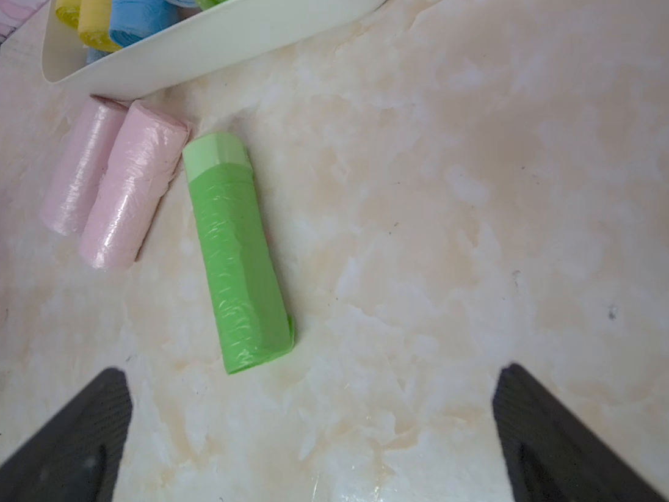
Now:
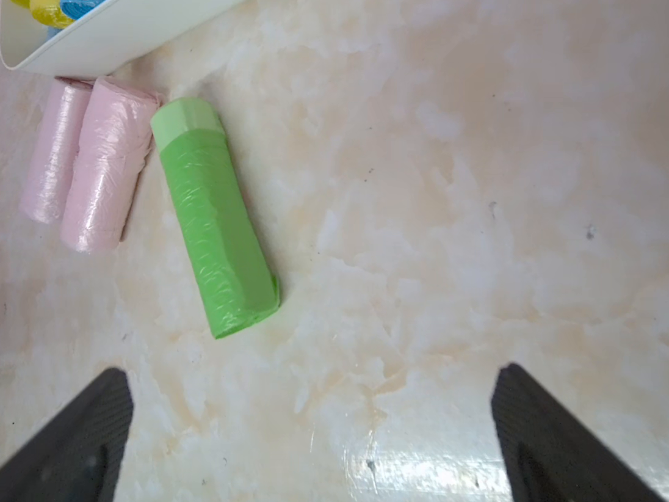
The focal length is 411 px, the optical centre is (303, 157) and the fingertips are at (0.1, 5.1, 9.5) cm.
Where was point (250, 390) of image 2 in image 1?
[255, 430]
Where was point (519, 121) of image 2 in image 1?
[546, 196]
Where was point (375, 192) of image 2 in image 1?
[399, 246]
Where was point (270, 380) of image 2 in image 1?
[277, 422]
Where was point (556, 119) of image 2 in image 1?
[583, 198]
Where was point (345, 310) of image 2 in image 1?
[359, 359]
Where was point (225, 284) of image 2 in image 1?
[244, 320]
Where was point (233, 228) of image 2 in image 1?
[256, 265]
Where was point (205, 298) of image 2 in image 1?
[222, 332]
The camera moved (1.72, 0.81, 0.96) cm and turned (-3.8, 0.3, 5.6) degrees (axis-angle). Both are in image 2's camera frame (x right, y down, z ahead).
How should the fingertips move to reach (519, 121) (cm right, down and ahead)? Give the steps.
In image 1: (546, 196)
Lens distortion: small
Without the rotation = (546, 196) rotated by (3.8, -0.3, -5.6) degrees = (544, 145)
Parallax in x = 544 - 519 = 25 px
Pixels from centre = 544 - 303 = 241 px
Depth = (focal length * move right - pixels from centre * move ahead) / parallax = (411 * 1.72 - 241 * 0.96) / 25 = (706.92 - 231.36) / 25 = 475.56 / 25 = 19.0 cm
Right of the camera ~ 10.0 cm
Down from the camera ~ -1.5 cm
Offset = (right, down, depth) - fingertips = (10.0, -1.5, 19.0) - (0.1, 5.1, 9.5) = (9.9, -6.6, 9.5) cm
Between the fingers? no
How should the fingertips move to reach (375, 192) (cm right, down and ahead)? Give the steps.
In image 1: (399, 246)
Lens distortion: small
Without the rotation = (399, 246) rotated by (3.8, -0.3, -5.6) degrees = (402, 208)
Parallax in x = 402 - 375 = 27 px
Pixels from centre = 402 - 303 = 99 px
Depth = (focal length * move right - pixels from centre * move ahead) / parallax = (411 * 1.72 - 99 * 0.96) / 27 = (706.92 - 95.04) / 27 = 611.88 / 27 = 22.7 cm
Right of the camera ~ 3.9 cm
Down from the camera ~ 1.8 cm
Offset = (right, down, depth) - fingertips = (3.9, 1.8, 22.7) - (0.1, 5.1, 9.5) = (3.8, -3.3, 13.2) cm
Between the fingers? no
